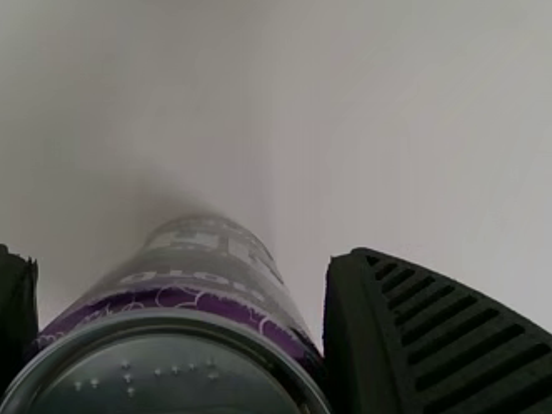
Between point <29, 4> and point <509, 328>, the one lying at greater depth is point <29, 4>.
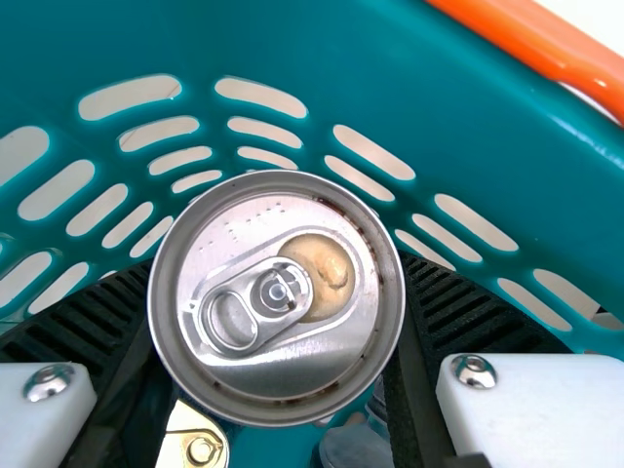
Between point <517, 387> and point <135, 283>, the one lying at greater depth is point <135, 283>.
